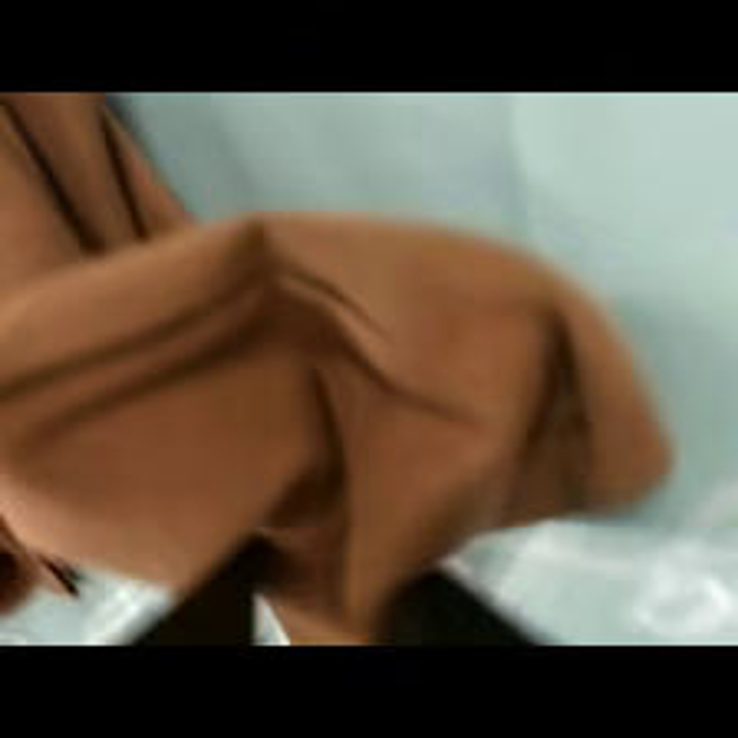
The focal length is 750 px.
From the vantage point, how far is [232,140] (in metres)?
0.164

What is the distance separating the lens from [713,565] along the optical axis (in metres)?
0.143

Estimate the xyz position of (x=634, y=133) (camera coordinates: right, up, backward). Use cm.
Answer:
(4.8, 4.3, -11.7)

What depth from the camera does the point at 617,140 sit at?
119 millimetres

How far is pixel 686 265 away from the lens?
0.121m

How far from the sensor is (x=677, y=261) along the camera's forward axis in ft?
0.400

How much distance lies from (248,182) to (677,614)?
0.127m

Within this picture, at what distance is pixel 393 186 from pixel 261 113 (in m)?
0.034

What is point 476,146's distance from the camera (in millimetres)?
133

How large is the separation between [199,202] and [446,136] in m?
0.067

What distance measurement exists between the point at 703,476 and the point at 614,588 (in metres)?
0.035

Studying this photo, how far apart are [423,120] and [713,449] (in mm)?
78

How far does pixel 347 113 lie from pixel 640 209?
0.188 ft

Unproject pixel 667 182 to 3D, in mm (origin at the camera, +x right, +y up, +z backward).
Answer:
(54, 35, -118)

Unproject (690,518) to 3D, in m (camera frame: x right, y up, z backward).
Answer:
(0.069, -0.020, -0.141)

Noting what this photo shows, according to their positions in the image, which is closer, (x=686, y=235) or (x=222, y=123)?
(x=686, y=235)

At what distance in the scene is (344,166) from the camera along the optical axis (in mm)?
151

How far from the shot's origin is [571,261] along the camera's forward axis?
132 mm

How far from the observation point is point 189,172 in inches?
6.93
